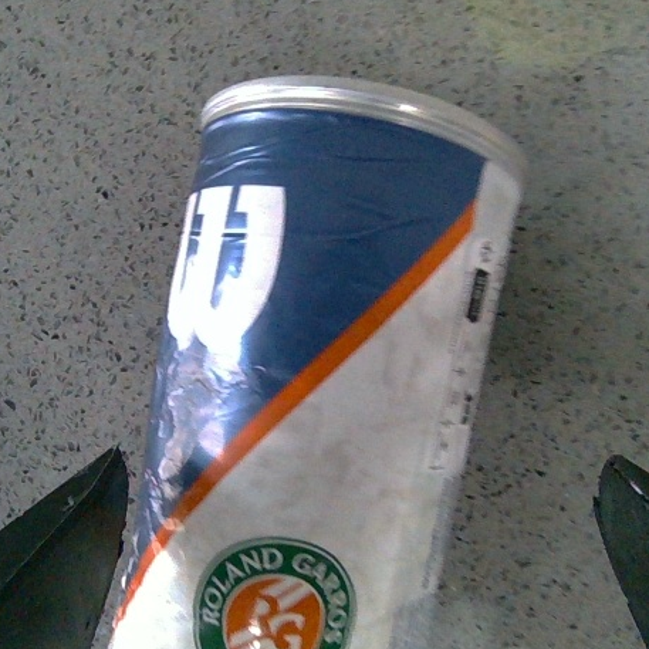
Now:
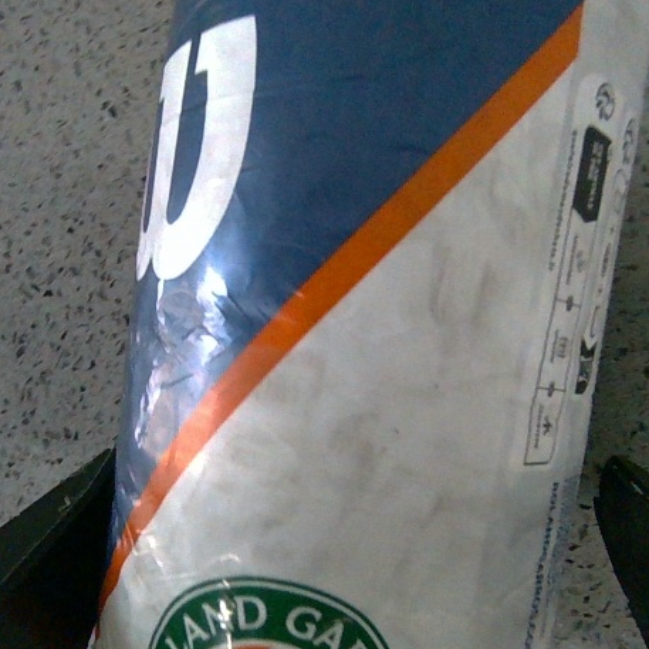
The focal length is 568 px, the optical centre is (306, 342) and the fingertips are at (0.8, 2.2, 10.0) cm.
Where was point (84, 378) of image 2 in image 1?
[84, 403]
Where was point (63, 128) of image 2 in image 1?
[66, 207]
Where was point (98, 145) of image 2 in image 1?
[94, 220]
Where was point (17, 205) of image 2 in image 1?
[30, 267]
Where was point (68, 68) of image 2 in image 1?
[70, 160]
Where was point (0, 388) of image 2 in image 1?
[17, 411]
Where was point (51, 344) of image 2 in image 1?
[58, 376]
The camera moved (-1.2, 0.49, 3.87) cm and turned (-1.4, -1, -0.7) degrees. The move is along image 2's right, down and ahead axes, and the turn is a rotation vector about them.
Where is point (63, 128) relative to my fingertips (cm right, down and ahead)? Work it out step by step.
Match in image 1: (66, 207)
Lens distortion: small
Without the rotation = (66, 207) rotated by (1.4, 1, 0.7) degrees = (78, 190)
Shift in y = 190 - 128 = 62 px
Pixels from centre = 190 - 342 = -152 px
Depth = (focal length · move down - pixels from centre · move ahead) / shift = (568 · 0.49 - (-152) · 3.87) / 62 = (278.32 - (-588.24)) / 62 = 866.56 / 62 = 14.0 cm
Right of the camera = (x - centre x) · depth / focal length = (63 - 306) · 14.0 / 568 = -6.0 cm
Down from the camera = (y - centre y) · depth / focal length = (128 - 342) · 14.0 / 568 = -5.3 cm
From the fingertips = (right, down, depth) - fingertips = (-6.0, -5.3, 14.0) - (0.8, 2.2, 10.0) = (-6.8, -7.5, 4.0) cm
If I closed now, would that point be between the fingertips? no
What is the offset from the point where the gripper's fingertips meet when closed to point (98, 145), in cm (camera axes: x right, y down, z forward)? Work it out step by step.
Match in image 1: (94, 220)
Lens distortion: small
Without the rotation = (94, 220) rotated by (1.4, 1, 0.7) degrees = (106, 204)
Shift in y = 204 - 145 = 59 px
Pixels from centre = 204 - 342 = -138 px
Depth = (focal length · move down - pixels from centre · move ahead) / shift = (568 · 0.49 - (-138) · 3.87) / 59 = (278.32 - (-534.06)) / 59 = 812.38 / 59 = 13.8 cm
Right of the camera = (x - centre x) · depth / focal length = (98 - 306) · 13.8 / 568 = -5.1 cm
Down from the camera = (y - centre y) · depth / focal length = (145 - 342) · 13.8 / 568 = -4.8 cm
From the fingertips = (right, down, depth) - fingertips = (-5.1, -4.8, 13.8) - (0.8, 2.2, 10.0) = (-5.9, -7.0, 3.8) cm
If I closed now, would that point be between the fingertips? no
